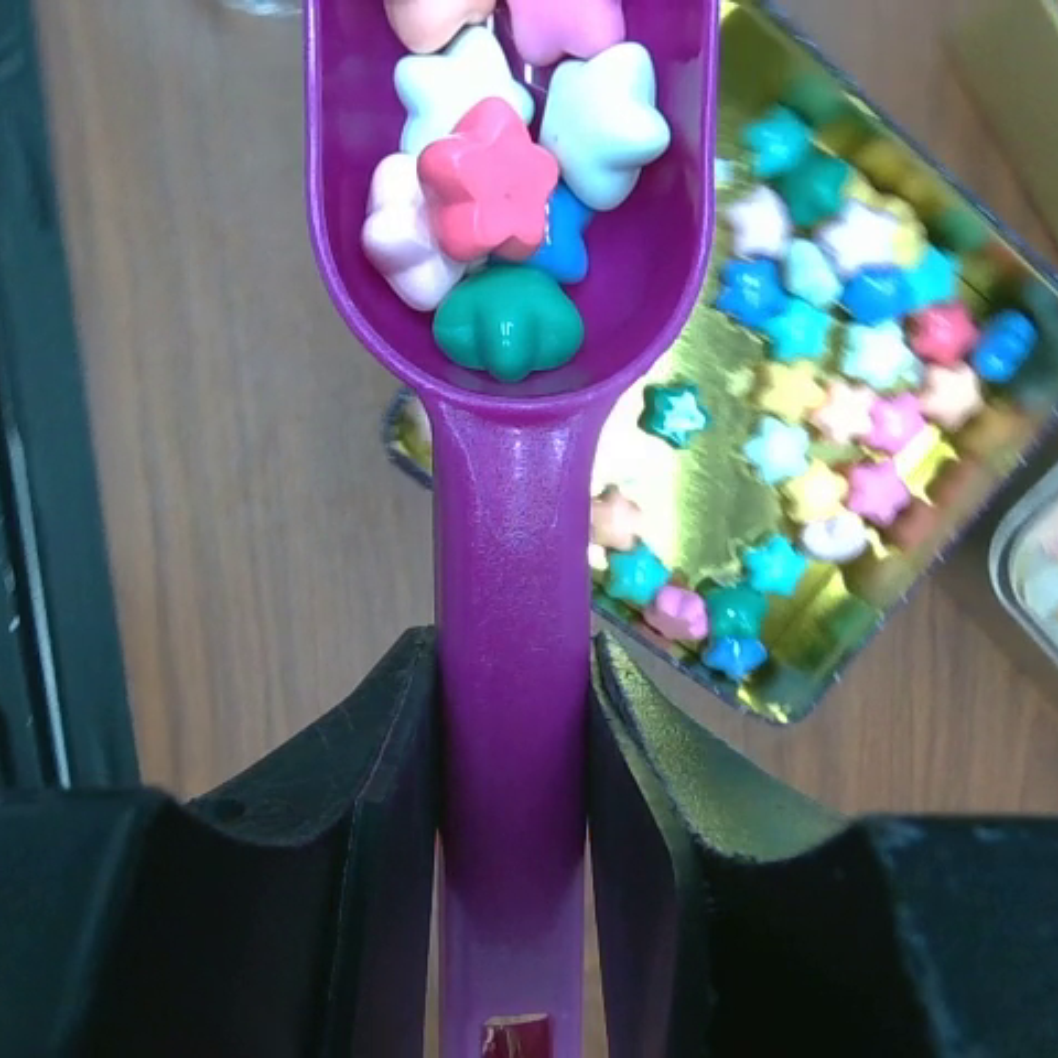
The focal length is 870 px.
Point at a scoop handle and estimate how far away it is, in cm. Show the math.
Pixel: (512, 479)
Edges: (501, 1016), (516, 421)
Size in pixels = sqrt((516 - 501)^2 + (1016 - 421)^2) = 595 px
Actual size: about 8.4 cm
Distance = focal length * actual size / size in pixels = 870 * 8.4 / 595 = 12.3 cm
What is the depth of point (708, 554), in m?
0.318
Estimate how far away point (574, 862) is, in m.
0.123
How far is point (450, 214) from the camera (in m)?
0.118
